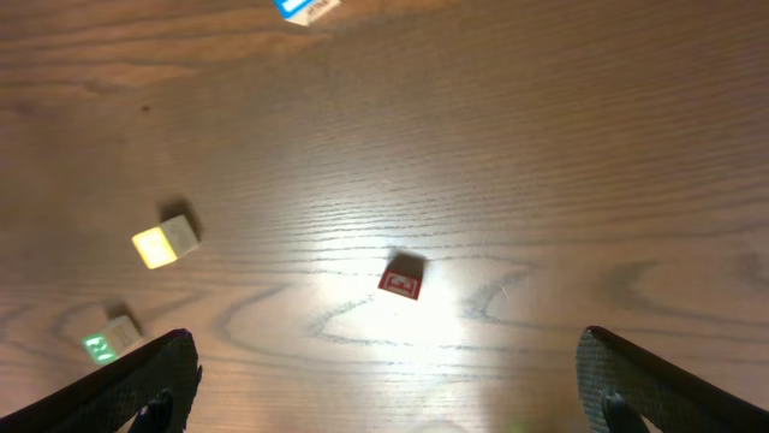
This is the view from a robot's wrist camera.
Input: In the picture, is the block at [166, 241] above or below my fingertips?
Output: above
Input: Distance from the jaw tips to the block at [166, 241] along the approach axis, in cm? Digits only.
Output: 19.5
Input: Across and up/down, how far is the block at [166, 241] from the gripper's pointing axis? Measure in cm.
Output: left by 16.9; down by 7.4
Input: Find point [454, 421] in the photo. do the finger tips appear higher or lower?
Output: higher
